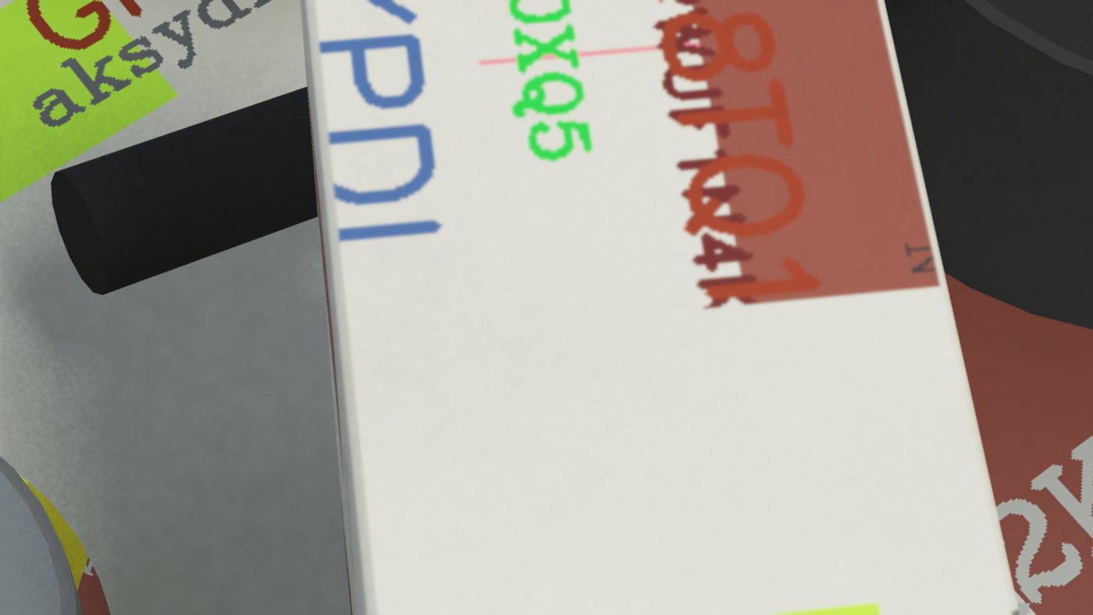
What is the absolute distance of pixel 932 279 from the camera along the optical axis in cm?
22.2

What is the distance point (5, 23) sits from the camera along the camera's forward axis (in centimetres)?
58.3

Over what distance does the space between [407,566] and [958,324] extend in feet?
1.195

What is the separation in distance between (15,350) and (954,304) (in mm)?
202

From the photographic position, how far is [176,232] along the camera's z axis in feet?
1.400

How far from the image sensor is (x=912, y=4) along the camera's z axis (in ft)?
1.633

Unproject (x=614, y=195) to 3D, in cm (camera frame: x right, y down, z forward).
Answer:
(0.6, -1.0, 22.5)

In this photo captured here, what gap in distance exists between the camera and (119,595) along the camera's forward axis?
52.2 centimetres

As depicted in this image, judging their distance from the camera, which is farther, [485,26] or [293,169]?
[293,169]

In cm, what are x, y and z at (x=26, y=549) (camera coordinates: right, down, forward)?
(-7.5, 3.5, 37.2)

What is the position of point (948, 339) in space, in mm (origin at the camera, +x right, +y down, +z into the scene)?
(34, 3, 219)

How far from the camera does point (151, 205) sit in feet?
1.391

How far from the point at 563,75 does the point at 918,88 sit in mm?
296

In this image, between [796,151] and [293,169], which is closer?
[796,151]

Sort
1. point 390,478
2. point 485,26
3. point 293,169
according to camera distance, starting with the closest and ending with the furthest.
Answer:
point 390,478
point 485,26
point 293,169

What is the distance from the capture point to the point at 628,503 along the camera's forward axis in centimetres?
21.1

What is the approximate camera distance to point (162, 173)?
42.6 centimetres

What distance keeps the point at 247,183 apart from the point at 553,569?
0.232 metres

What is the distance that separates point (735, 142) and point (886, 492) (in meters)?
0.035

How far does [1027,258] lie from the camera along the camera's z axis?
21.30 inches

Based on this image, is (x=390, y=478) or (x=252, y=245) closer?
(x=390, y=478)

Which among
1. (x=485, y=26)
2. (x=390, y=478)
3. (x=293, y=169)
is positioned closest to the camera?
(x=390, y=478)
